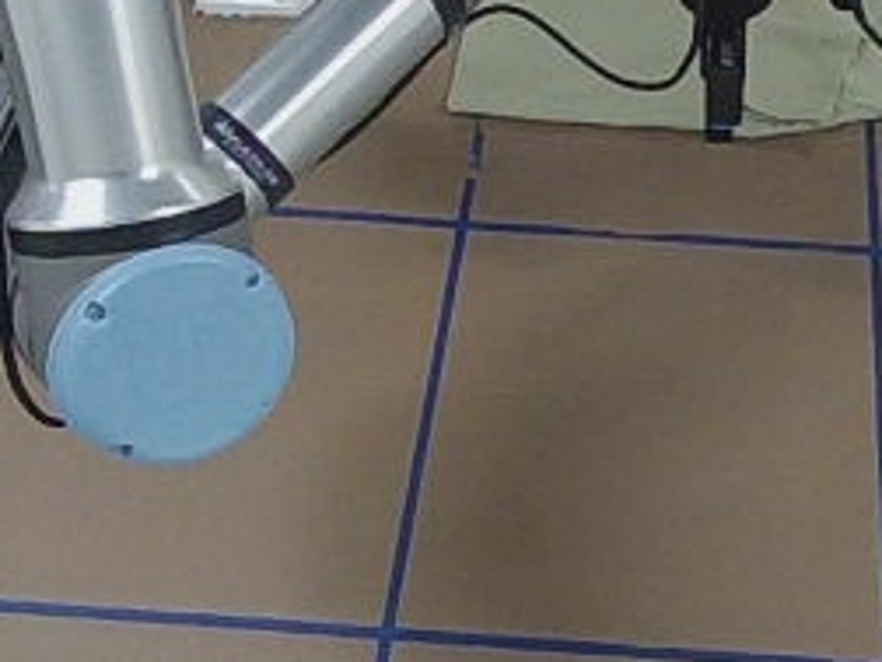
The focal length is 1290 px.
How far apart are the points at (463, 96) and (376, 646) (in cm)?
56.9
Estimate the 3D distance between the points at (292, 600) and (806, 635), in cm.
41.0
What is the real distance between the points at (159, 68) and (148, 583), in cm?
56.7
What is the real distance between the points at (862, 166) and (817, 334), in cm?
20.9
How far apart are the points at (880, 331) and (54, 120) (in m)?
0.766
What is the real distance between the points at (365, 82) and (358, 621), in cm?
44.5
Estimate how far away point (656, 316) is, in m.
1.190
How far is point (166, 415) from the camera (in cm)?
63.7
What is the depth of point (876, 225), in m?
1.249
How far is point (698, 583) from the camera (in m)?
1.043
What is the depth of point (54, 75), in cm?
61.0
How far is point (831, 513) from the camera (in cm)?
107.7
